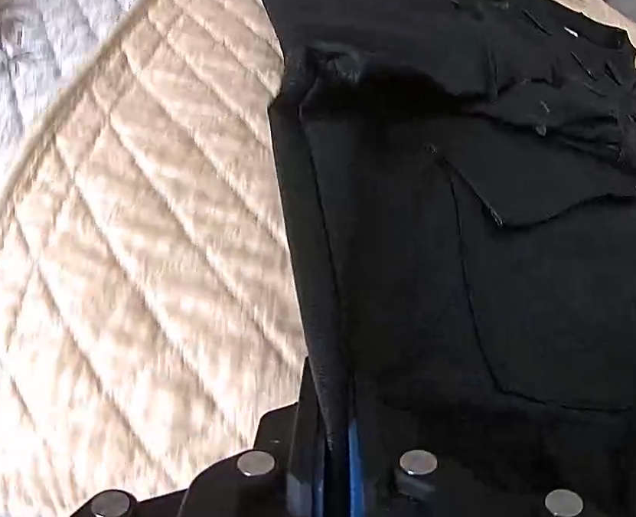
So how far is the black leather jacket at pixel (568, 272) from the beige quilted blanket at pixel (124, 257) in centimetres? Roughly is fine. Approx. 20 centimeters.
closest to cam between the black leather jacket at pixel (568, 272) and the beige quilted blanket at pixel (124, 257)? The beige quilted blanket.
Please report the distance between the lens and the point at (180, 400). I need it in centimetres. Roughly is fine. Approx. 15 centimeters.
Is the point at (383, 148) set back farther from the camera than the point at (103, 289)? Yes.
